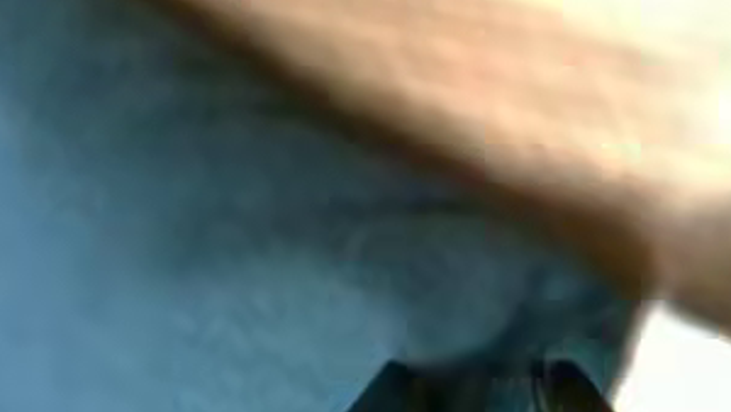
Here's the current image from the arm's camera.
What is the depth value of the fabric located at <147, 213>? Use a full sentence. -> The fabric located at <147, 213> sits 143 millimeters from the camera.
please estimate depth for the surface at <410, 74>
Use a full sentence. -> The camera's distance to the surface at <410, 74> comes out to 122 millimeters.
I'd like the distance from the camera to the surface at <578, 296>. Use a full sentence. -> The surface at <578, 296> appears at a camera distance of 105 millimeters.
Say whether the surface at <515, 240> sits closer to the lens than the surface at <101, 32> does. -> Yes.
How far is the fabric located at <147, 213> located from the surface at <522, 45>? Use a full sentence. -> The fabric located at <147, 213> and the surface at <522, 45> are 73 millimeters apart.
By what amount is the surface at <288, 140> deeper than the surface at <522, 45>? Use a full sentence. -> Seen from the camera, the surface at <288, 140> lies further off than the surface at <522, 45> by about 28 millimeters.
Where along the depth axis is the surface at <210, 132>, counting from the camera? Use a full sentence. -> The z-distance from the camera to the surface at <210, 132> is 140 millimeters.
